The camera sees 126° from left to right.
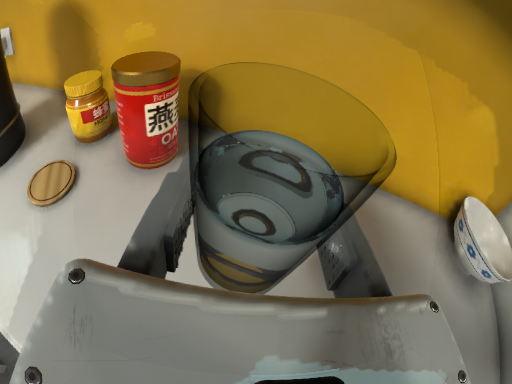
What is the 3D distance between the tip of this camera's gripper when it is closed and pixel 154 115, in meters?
0.15

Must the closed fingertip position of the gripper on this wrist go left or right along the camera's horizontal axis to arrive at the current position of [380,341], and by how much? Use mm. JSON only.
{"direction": "right", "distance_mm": 27}

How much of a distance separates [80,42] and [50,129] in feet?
0.55

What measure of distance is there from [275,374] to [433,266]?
1.204 ft

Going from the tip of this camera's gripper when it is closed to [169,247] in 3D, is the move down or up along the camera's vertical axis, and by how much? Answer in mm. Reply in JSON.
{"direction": "down", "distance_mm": 33}

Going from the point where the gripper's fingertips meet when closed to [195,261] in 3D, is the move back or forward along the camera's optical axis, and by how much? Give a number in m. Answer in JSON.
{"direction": "forward", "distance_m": 0.071}

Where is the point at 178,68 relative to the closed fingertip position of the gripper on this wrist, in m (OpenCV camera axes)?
(-0.083, -0.116, 0.068)

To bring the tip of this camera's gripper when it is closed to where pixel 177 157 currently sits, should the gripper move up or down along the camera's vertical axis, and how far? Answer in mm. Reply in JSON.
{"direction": "up", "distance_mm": 33}

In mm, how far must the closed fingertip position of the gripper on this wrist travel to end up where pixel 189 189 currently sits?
60

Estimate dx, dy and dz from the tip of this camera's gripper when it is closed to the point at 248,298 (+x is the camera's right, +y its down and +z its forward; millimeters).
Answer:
(-3, 37, -99)

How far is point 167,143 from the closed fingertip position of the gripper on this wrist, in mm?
169

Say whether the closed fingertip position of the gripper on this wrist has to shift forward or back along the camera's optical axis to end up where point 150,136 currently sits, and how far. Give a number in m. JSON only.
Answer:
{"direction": "forward", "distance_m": 0.096}

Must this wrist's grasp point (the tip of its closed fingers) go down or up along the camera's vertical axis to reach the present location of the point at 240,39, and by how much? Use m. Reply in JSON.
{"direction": "up", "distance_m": 0.177}

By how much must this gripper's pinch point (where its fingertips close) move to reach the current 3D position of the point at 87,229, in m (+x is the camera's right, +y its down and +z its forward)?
(-0.184, 0.055, 0.059)

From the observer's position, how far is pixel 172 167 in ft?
0.95

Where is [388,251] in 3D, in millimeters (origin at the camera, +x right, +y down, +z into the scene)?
(179, 80, 273)

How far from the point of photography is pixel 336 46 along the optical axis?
227 millimetres

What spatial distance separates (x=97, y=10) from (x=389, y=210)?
57.7 centimetres

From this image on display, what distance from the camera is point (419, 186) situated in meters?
0.33

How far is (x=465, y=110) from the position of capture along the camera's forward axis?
0.22 meters
